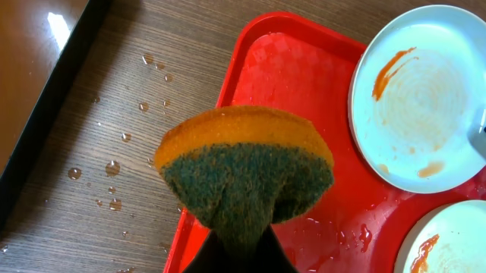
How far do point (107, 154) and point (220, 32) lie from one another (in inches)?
5.99

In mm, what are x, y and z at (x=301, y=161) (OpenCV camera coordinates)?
(18, 8, 76)

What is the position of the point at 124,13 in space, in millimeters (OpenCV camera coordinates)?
(-107, -110, 219)

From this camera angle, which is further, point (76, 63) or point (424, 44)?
point (424, 44)

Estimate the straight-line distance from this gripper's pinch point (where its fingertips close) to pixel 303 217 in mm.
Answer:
167

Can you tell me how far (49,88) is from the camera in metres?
0.172

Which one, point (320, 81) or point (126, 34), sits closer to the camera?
point (126, 34)

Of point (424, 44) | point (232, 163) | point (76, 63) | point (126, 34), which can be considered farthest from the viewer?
point (424, 44)

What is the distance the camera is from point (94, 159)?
0.684ft

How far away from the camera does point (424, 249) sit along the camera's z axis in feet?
0.870

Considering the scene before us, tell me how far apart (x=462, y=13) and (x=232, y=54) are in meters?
0.230

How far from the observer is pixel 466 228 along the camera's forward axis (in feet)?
0.908

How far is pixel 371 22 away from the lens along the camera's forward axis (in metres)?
0.271

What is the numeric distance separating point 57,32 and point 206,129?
212 mm

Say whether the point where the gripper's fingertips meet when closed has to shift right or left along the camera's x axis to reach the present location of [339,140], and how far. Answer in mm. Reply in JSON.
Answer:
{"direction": "right", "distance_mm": 100}

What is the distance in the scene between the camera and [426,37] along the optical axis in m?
0.247

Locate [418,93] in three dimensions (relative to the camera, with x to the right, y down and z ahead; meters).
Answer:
(0.191, -0.048, 0.267)

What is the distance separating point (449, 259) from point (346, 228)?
135 millimetres

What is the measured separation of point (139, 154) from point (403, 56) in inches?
10.93

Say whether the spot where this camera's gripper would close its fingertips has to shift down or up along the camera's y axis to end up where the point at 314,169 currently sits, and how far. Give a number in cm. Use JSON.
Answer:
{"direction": "up", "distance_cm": 2.3}

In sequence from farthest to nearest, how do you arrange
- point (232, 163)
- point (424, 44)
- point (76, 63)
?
1. point (424, 44)
2. point (76, 63)
3. point (232, 163)

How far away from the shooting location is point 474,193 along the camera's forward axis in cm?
28.8

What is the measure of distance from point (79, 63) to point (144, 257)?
17.5 cm

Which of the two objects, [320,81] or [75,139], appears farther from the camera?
[320,81]

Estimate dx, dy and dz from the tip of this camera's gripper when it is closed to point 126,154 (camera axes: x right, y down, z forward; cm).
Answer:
(-10.1, -1.9, 11.9)

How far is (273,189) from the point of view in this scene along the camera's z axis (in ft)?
0.246

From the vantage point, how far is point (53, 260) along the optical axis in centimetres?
19.9
